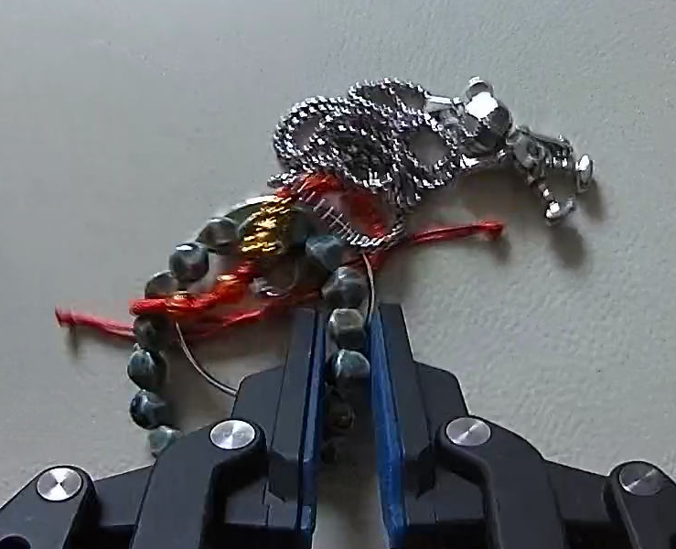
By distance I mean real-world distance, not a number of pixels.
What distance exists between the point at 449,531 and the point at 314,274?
7.4 cm

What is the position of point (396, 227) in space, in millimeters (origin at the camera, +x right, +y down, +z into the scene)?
(14, -11, 132)

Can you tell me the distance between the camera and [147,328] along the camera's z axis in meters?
0.132

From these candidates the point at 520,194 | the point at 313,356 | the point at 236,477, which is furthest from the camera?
the point at 520,194

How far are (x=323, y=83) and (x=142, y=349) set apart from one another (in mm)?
84

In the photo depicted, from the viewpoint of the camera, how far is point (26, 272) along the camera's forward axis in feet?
0.474

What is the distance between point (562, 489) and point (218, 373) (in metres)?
0.085

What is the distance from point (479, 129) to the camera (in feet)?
0.414

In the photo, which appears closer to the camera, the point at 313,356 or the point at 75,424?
the point at 313,356

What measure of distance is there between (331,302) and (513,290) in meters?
0.042

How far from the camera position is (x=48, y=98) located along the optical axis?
157 millimetres

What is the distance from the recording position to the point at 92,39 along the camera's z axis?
15.9cm

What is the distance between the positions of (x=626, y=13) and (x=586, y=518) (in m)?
0.137

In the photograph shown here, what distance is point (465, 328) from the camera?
12.6 cm

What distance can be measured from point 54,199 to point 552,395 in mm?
142

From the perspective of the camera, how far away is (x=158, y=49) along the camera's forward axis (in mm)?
155

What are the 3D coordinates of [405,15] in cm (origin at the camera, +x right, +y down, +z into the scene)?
(1.9, -7.2, 14.5)

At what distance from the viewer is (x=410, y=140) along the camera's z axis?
13.4cm

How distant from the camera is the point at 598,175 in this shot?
0.128 meters

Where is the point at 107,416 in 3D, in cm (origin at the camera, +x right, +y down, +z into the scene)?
(-5.8, 3.8, 13.3)

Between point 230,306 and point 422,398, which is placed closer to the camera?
point 422,398

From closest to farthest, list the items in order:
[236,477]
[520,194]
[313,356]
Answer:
[236,477], [313,356], [520,194]
